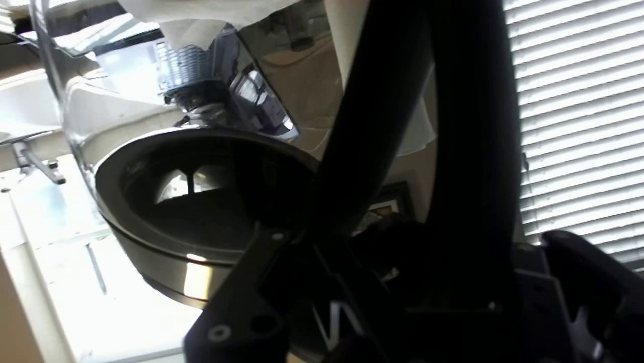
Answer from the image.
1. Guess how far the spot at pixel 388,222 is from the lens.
142 mm
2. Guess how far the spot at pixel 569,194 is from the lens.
1301 mm
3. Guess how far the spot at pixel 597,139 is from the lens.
1260 mm
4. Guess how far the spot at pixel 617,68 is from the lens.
1212 mm
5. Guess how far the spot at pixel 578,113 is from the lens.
1244 mm
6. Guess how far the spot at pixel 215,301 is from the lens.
96 mm
